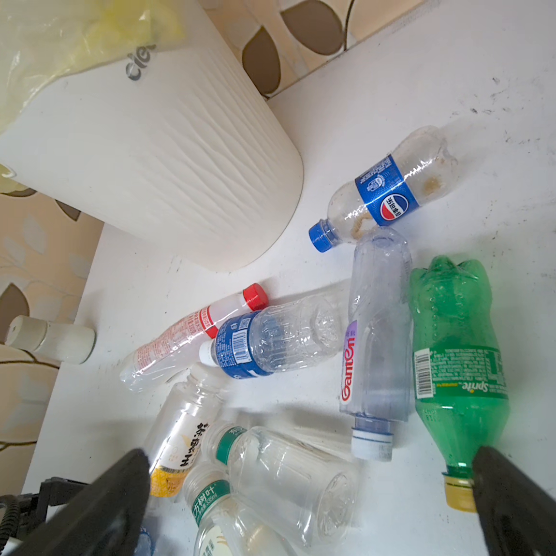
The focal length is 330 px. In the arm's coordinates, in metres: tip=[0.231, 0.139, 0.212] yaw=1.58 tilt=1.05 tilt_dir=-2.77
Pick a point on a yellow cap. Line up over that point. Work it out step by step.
Yellow cap: pixel (460, 498)
Where the gripper would land: (447, 464)
Offset right in the image ≈ 0.013 m
Offset up in the image ≈ -0.017 m
Image right, in the arm's axes = (cos(yaw), sin(yaw)) = (cos(1.58), sin(1.58)) = (-0.009, 1.000)
Image up, in the arm's axes = (-sin(yaw), cos(yaw)) = (-1.000, -0.009)
Move = offset right * image right + offset up * image up = 0.013 * (-0.009, 1.000) + (-0.017) * (-1.000, -0.009) = (0.017, 0.013) m
Target = tip + move = (0.231, 0.139) + (0.017, 0.013) = (0.248, 0.152) m
Length of the move = sqrt(0.017^2 + 0.013^2) = 0.021 m
Lined up already (within 0.02 m)? 0.021 >= 0.02, so no
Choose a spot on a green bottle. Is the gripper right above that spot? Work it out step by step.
Green bottle: pixel (463, 407)
Where the gripper would land: (447, 464)
Offset right in the image ≈ 0.026 m
Offset up in the image ≈ 0.031 m
Image right, in the arm's axes = (cos(yaw), sin(yaw)) = (cos(1.58), sin(1.58)) = (-0.009, 1.000)
Image up, in the arm's axes = (-sin(yaw), cos(yaw)) = (-1.000, -0.009)
Move = offset right * image right + offset up * image up = 0.026 * (-0.009, 1.000) + 0.031 * (-1.000, -0.009) = (-0.031, 0.026) m
Target = tip + move = (0.231, 0.139) + (-0.031, 0.026) = (0.200, 0.165) m
Length of the move = sqrt((-0.031)^2 + 0.026^2) = 0.040 m
Lined up (within 0.02 m)? 0.040 >= 0.02, so no
